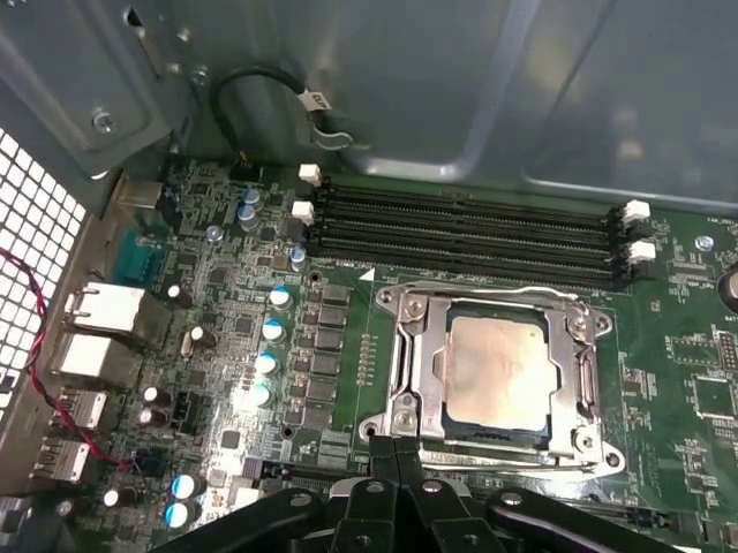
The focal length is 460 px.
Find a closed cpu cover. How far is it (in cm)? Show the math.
Position in the image: (413, 366)
Edges: (490, 470), (500, 290)
Size in the image = √((500 − 490)² + (470 − 290)²) = 180 px
Actual size ≈ 7.4 cm
Depth = focal length × actual size ÷ size in the image = 460 × 7.4 ÷ 180 = 18.9 cm
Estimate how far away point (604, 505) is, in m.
0.17
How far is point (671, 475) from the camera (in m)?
0.17
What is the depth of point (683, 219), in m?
0.22
